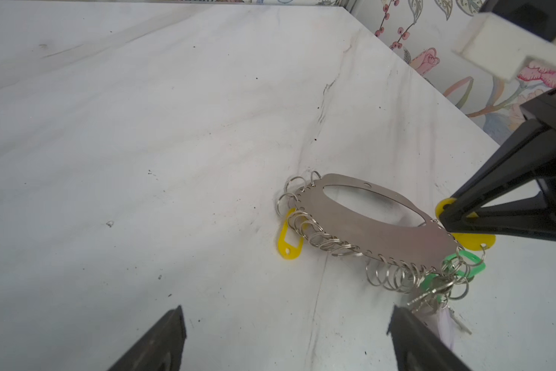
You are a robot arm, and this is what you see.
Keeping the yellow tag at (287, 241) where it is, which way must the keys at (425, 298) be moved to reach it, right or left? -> left
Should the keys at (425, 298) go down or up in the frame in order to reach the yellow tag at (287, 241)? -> up
